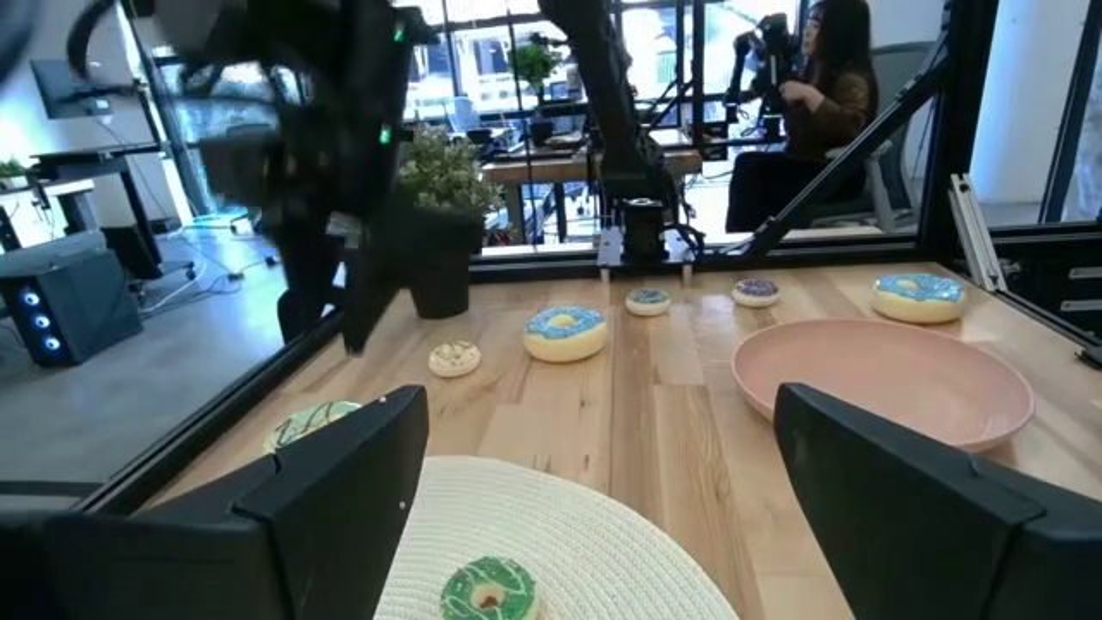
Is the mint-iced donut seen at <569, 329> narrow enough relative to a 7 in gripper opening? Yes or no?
Yes.
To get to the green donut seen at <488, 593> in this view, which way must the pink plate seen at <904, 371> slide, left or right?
Left.
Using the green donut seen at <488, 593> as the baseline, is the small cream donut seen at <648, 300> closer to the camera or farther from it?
Farther.
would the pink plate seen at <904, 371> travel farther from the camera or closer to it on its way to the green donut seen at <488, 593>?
Closer.
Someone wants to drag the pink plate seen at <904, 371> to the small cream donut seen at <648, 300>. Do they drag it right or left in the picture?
Left.
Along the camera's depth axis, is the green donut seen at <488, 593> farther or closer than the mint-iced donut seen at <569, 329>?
Closer.
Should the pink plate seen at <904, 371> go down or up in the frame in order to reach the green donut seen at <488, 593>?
Down.
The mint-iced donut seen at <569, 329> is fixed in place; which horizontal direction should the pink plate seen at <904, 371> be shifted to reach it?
Left.
